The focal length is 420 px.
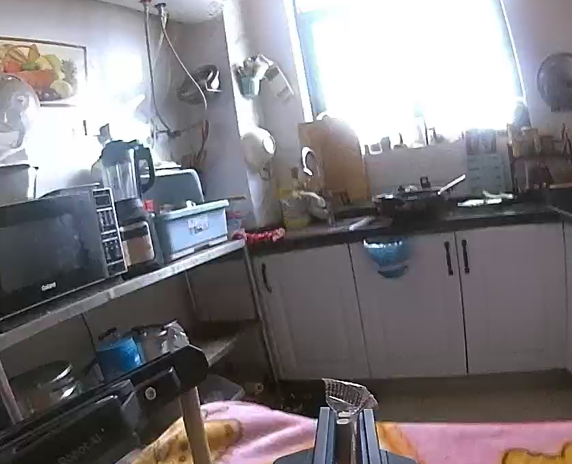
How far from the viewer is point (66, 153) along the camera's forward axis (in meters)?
1.44

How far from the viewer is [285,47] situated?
2211 millimetres

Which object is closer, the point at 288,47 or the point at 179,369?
the point at 179,369

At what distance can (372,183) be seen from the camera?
2.12m

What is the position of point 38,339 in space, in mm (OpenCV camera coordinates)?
(-850, 308, 1202)

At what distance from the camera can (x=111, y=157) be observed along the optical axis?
1285mm

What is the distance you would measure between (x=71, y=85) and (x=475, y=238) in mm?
1679

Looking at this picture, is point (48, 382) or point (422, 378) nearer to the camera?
point (48, 382)

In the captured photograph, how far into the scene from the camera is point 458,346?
4.866ft

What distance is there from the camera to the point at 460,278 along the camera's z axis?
144.6 cm

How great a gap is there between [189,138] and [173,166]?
0.36 metres

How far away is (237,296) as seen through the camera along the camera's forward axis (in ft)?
6.01

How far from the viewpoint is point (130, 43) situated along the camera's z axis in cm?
176.2

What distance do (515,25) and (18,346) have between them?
8.181 ft

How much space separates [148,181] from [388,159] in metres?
1.24

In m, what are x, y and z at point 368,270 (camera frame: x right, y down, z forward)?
(0.318, 0.148, 1.594)

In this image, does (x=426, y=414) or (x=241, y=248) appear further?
(x=241, y=248)

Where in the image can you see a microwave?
(43, 254)
